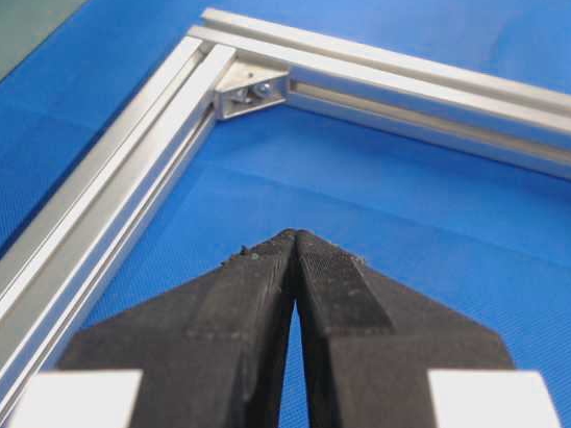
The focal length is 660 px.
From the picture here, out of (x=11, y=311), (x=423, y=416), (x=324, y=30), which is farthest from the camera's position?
(x=324, y=30)

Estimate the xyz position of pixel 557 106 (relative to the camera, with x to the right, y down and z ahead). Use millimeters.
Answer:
(129, -51, 314)

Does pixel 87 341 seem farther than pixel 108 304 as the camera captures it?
No

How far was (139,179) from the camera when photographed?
27.7cm

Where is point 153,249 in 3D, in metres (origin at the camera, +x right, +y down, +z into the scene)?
(-0.056, 0.015, 0.284)

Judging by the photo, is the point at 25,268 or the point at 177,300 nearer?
the point at 177,300

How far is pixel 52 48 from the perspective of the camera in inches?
14.90

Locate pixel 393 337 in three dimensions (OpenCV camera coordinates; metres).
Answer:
(0.012, 0.014, 0.073)

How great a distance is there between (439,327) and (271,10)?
36.5cm

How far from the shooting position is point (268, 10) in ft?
1.36

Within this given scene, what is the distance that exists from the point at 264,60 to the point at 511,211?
5.57 inches

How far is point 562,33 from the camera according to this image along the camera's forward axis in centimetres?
41.2

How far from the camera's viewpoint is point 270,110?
1.145 feet

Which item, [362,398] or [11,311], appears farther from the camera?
[11,311]

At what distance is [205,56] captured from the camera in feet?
1.14

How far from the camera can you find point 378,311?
86 mm

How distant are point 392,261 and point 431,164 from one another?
2.64 inches

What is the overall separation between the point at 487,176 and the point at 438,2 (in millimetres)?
159

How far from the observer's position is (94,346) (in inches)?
2.86

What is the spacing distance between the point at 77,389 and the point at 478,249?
0.25m

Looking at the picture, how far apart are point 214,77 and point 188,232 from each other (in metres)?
0.08

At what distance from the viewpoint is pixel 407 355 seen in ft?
0.23

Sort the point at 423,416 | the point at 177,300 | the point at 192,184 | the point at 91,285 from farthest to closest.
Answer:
the point at 192,184
the point at 91,285
the point at 177,300
the point at 423,416
